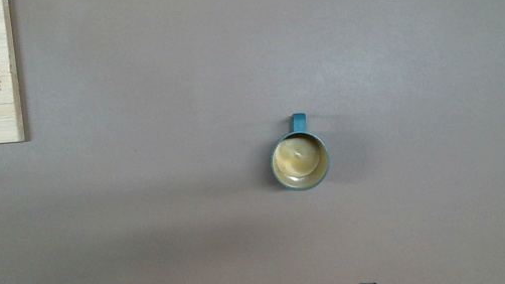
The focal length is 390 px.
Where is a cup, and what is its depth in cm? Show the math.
Position in the image: (300, 162)
Opposite edges: (285, 186), (314, 135)
Span in the image = √((314 - 285)² + (186 - 135)²) = 59 px
Real span ≈ 9.0 cm
Distance from the camera = focal length × real span / span in the image = 390 × 9.0 / 59 = 59.5 cm
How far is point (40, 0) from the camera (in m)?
0.624
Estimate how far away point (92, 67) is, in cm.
63.0
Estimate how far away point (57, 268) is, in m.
0.657
